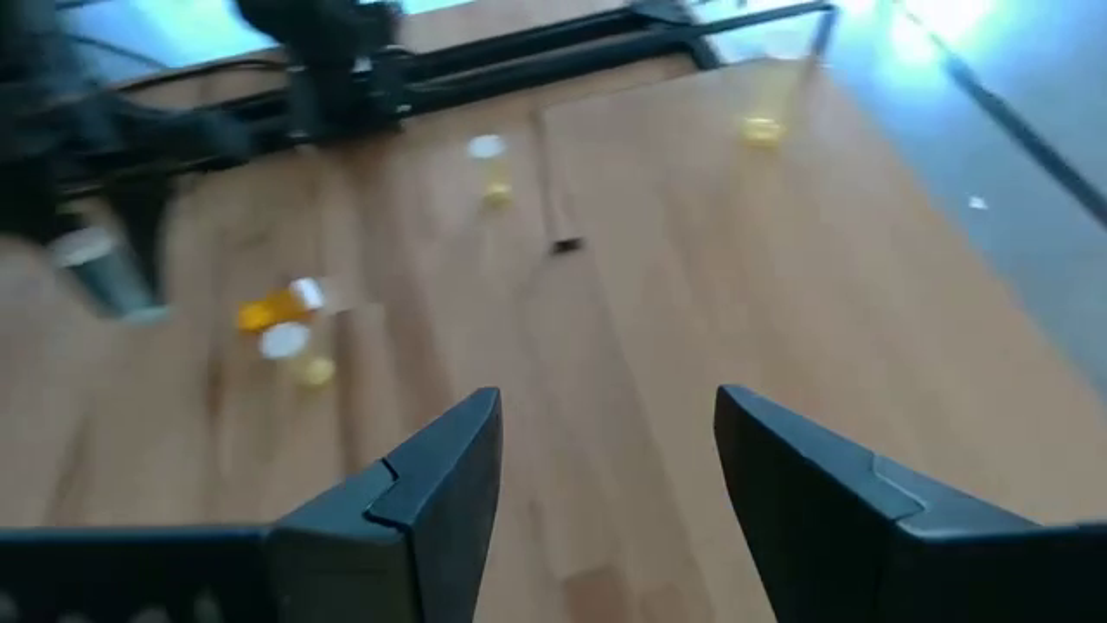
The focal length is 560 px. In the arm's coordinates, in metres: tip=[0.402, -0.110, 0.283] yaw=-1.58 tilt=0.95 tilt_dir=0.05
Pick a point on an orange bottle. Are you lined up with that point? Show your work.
Orange bottle: at (277, 310)
Going straight down, the gripper lands at: (615, 597)
Error right in the picture ~ -0.269 m
Error up in the picture ~ 0.211 m
Picture right, in the arm's axes = (cos(yaw), sin(yaw)) = (cos(-1.58), sin(-1.58)) = (-0.009, -1.000)
Picture up, in the arm's axes = (-sin(yaw), cos(yaw)) = (1.000, -0.009)
Move = error right * picture right + error up * picture up = -0.269 * (-0.009, -1.000) + 0.211 * (1.000, -0.009) = (0.213, 0.267) m
New position = tip + move = (0.402, -0.110) + (0.213, 0.267) = (0.615, 0.157) m
Length of the move = sqrt(0.213**2 + 0.267**2) = 0.342 m
Lined up (within 0.02 m)? 0.342 >= 0.02, so no
